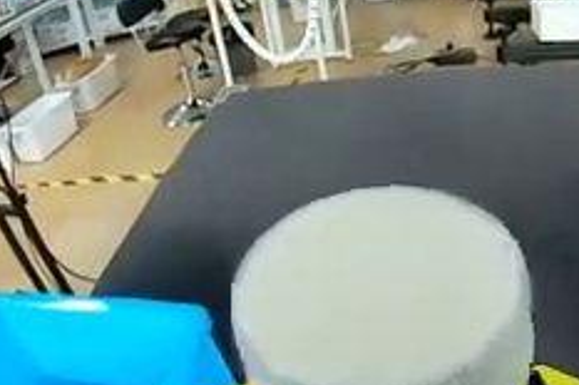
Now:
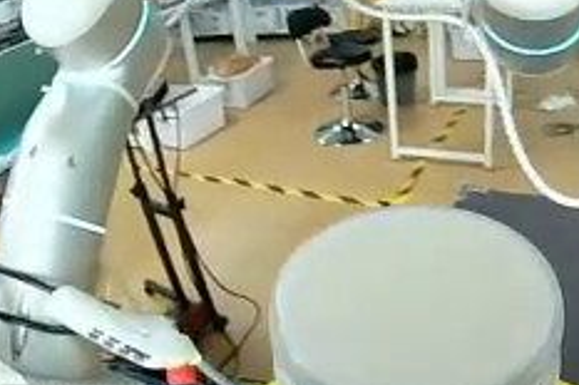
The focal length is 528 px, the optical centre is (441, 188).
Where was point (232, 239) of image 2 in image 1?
[86, 233]
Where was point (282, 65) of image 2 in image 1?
[127, 61]
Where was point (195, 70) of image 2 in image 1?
[45, 83]
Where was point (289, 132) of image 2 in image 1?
[138, 123]
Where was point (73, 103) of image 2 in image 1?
out of view
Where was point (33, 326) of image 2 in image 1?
out of view
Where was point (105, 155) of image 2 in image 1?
out of view
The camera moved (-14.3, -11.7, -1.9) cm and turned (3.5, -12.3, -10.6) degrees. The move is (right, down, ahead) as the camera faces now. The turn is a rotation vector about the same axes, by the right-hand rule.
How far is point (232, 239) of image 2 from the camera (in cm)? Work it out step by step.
Match in image 1: (86, 233)
Lens distortion: too large to triangulate
Depth by eye ≈ 184.5 cm
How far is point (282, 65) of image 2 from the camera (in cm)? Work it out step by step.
Match in image 1: (127, 61)
Lens distortion: too large to triangulate
Depth by eye ≈ 357.8 cm
